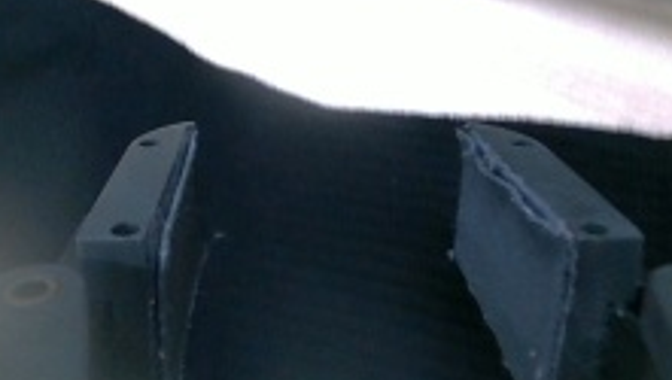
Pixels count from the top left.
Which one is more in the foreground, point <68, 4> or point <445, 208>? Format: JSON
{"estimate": "point <445, 208>"}
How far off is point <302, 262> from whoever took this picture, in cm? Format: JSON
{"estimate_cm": 12.6}
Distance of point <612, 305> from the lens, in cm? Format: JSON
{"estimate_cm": 7.4}
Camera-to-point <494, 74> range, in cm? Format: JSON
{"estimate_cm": 15.0}
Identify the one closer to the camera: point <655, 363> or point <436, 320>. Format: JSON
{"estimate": "point <655, 363>"}
